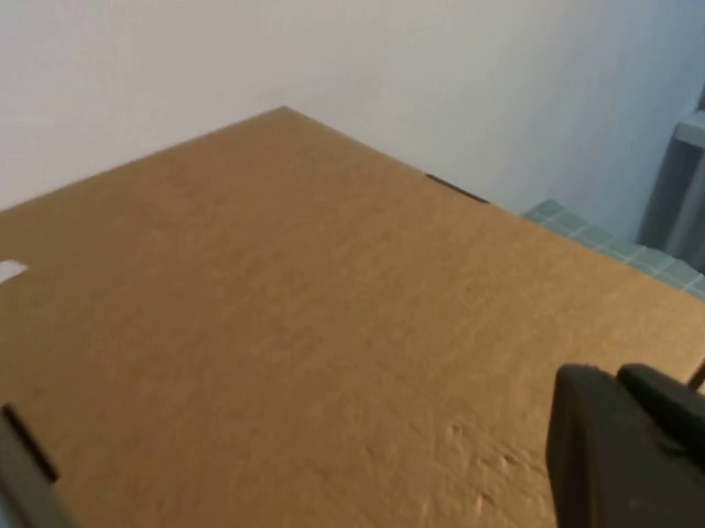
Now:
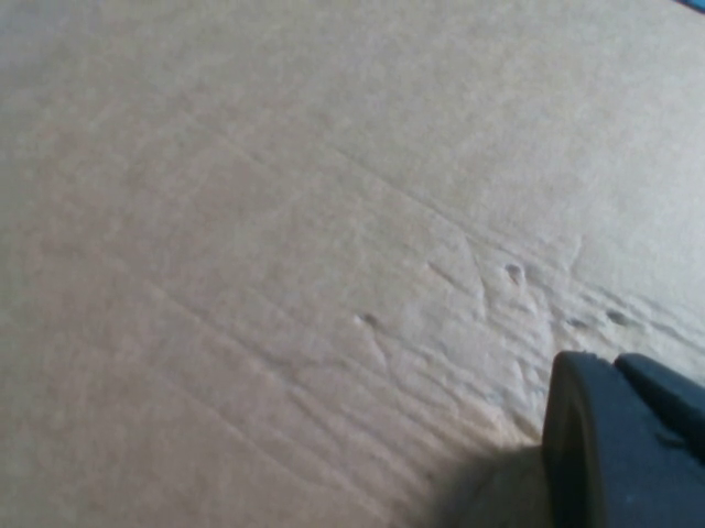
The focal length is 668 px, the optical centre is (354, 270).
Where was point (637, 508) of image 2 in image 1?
on the gripper
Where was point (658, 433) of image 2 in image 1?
on the gripper
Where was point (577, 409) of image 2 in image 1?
on the gripper
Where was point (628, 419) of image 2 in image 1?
on the gripper
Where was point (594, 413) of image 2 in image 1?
on the gripper
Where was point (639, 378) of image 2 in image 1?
on the gripper
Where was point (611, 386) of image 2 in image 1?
on the gripper
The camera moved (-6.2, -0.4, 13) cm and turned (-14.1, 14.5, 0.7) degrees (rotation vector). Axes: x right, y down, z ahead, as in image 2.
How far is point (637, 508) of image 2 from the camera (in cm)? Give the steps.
Match in image 1: it moves with the camera, so can't triangulate
Estimated depth ≈ 6.6 cm
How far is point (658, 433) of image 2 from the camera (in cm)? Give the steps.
Match in image 1: it moves with the camera, so can't triangulate
Estimated depth ≈ 8.7 cm
